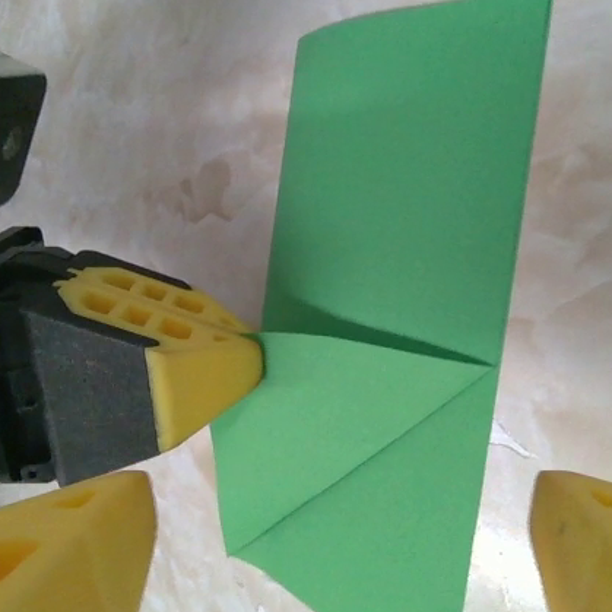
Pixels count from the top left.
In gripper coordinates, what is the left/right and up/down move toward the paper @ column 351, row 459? 0.3 cm right, 5.6 cm down
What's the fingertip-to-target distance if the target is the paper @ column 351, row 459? ~8.9 cm
